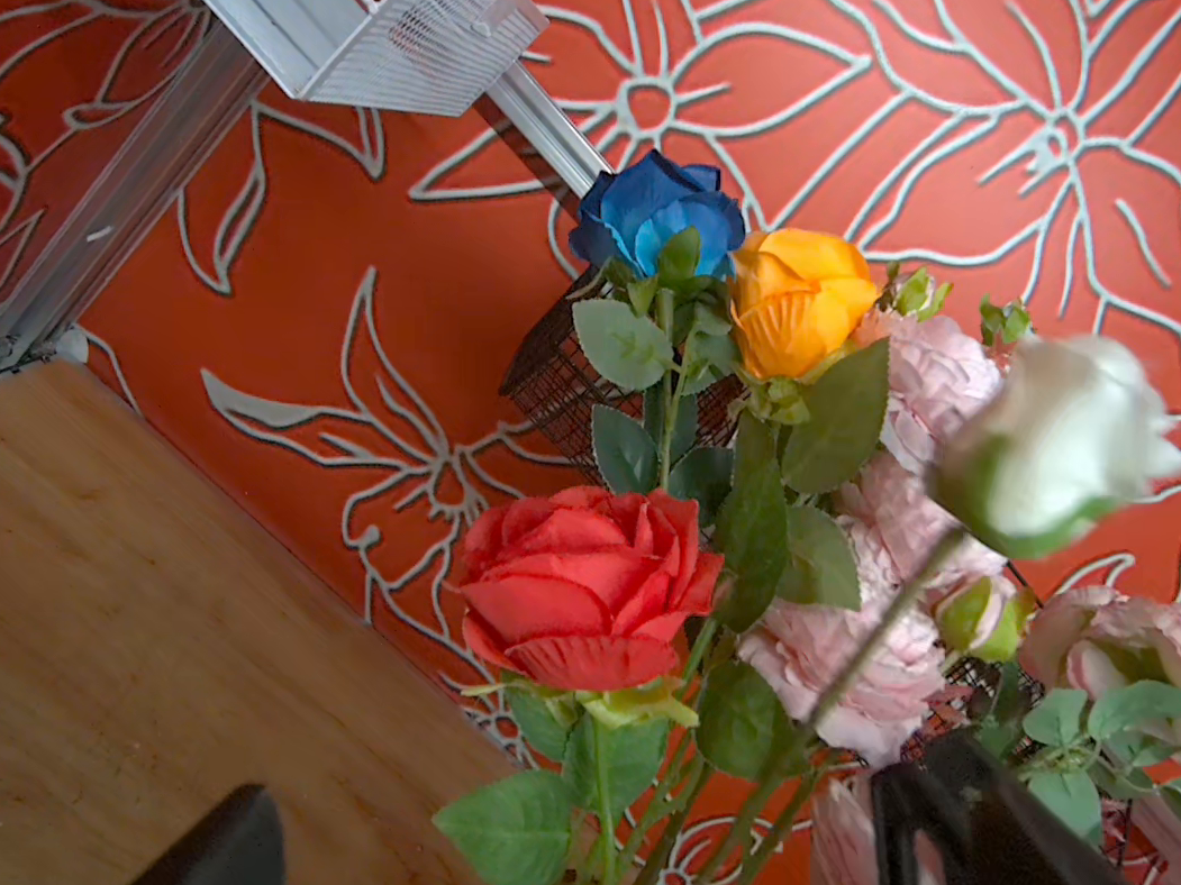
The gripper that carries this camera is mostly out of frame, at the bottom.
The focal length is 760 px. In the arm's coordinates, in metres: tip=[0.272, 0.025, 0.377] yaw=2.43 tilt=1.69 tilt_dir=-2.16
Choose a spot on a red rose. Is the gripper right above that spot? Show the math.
Red rose: at (592, 571)
Spot straight below the gripper: below the image
Offset right in the image ≈ 0.018 m
Offset up in the image ≈ 0.114 m
Image right, in the arm's axes = (cos(yaw), sin(yaw)) = (cos(2.43), sin(2.43)) = (-0.757, 0.653)
Image up, in the arm's axes = (-sin(yaw), cos(yaw)) = (-0.653, -0.757)
Move = offset right × image right + offset up × image up = 0.018 × (-0.757, 0.653) + 0.114 × (-0.653, -0.757) = (-0.088, -0.075) m
Goal = tip + move = (0.272, 0.025) + (-0.088, -0.075) = (0.184, -0.050) m
Length of the move = √((-0.088)² + (-0.075)²) = 0.116 m
Lined up (within 0.02 m)? 0.116 ≥ 0.02, so no
